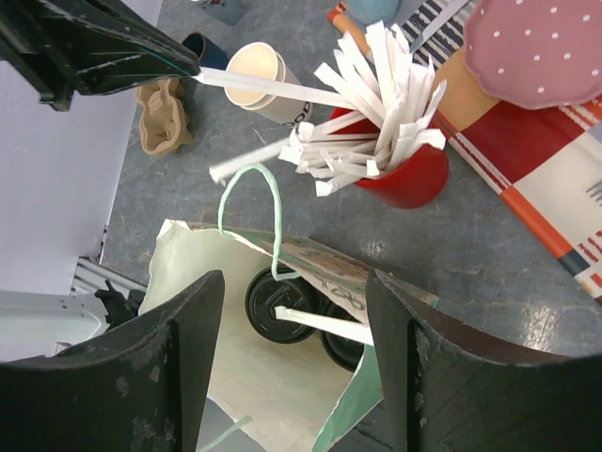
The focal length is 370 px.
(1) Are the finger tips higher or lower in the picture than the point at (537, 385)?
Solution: higher
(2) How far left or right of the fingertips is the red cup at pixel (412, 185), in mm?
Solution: 127 to the right
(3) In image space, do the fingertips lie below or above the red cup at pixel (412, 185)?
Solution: below
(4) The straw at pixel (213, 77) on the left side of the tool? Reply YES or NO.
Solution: YES
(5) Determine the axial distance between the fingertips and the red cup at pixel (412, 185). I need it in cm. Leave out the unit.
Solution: 21
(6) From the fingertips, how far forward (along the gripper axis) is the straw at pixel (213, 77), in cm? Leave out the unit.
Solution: 18
